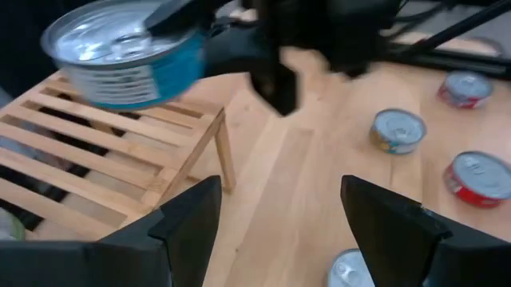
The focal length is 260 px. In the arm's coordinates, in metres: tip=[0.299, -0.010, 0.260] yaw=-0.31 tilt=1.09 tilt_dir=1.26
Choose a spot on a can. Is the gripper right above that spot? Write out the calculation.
Can: at (477, 174)
Where the gripper would land: below the picture
Gap right in the picture ~ 0.319 m
Gap up in the picture ~ 0.171 m
Picture right, in the arm's axes = (cos(yaw), sin(yaw)) = (cos(-0.31), sin(-0.31)) = (0.952, -0.305)
Picture up, in the arm's axes = (-sin(yaw), cos(yaw)) = (0.305, 0.952)
Move = gap right * picture right + gap up * picture up = 0.319 * (0.952, -0.305) + 0.171 * (0.305, 0.952) = (0.356, 0.065) m
New position = tip + move = (0.299, -0.010) + (0.356, 0.065) = (0.655, 0.055) m
Length of the move = sqrt(0.356**2 + 0.065**2) = 0.362 m
Lined up (within 0.02 m)? 0.362 >= 0.02, so no
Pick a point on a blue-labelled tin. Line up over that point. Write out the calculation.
Blue-labelled tin: at (398, 128)
Where the gripper would land: below the picture
Gap right in the picture ~ 0.234 m
Gap up in the picture ~ 0.269 m
Picture right, in the arm's axes = (cos(yaw), sin(yaw)) = (cos(-0.31), sin(-0.31)) = (0.952, -0.305)
Picture up, in the arm's axes = (-sin(yaw), cos(yaw)) = (0.305, 0.952)
Move = gap right * picture right + gap up * picture up = 0.234 * (0.952, -0.305) + 0.269 * (0.305, 0.952) = (0.305, 0.185) m
New position = tip + move = (0.299, -0.010) + (0.305, 0.185) = (0.604, 0.175) m
Length of the move = sqrt(0.305**2 + 0.185**2) = 0.357 m
Lined up to begin with (within 0.02 m)? 0.357 >= 0.02, so no
